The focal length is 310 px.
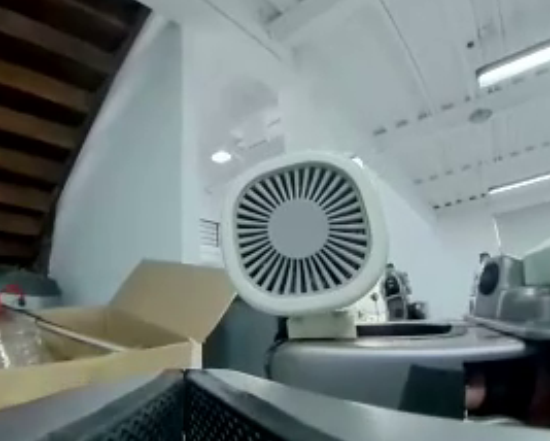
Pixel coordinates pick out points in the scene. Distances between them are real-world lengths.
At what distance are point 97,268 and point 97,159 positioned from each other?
0.776m

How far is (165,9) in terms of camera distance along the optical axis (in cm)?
136.3

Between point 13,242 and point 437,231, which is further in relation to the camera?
point 437,231

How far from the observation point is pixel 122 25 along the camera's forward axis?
1.407 metres

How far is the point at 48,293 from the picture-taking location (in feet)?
4.245

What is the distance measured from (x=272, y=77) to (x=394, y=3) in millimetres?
977

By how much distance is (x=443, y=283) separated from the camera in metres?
6.544

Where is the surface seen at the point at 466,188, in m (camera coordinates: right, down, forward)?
(3.484, -0.552, 5.551)

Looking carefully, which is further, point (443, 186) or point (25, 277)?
point (443, 186)

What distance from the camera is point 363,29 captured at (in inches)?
82.11

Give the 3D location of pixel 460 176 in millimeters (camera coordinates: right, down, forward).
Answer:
(3026, -689, 4985)

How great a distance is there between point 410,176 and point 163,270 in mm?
4605

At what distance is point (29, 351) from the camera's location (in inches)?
25.50

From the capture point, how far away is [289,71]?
6.495 ft

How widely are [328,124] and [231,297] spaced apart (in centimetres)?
165.7

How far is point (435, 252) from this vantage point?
668.3 cm

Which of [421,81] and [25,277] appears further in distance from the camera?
[421,81]
